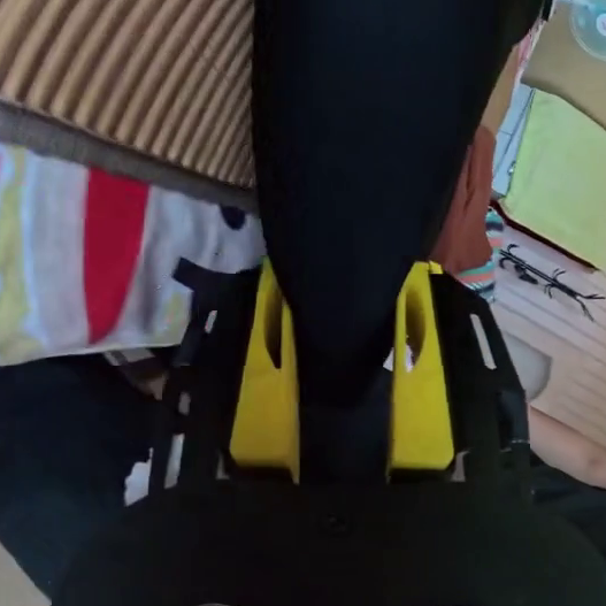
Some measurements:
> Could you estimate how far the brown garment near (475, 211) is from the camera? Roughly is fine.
approx. 61 cm
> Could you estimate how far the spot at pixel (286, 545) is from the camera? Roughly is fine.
approx. 5 cm
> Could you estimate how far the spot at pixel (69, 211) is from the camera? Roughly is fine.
approx. 7 cm
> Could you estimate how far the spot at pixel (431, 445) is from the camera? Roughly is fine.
approx. 6 cm
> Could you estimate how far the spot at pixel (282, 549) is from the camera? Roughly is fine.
approx. 5 cm
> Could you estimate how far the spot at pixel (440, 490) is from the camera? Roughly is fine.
approx. 5 cm
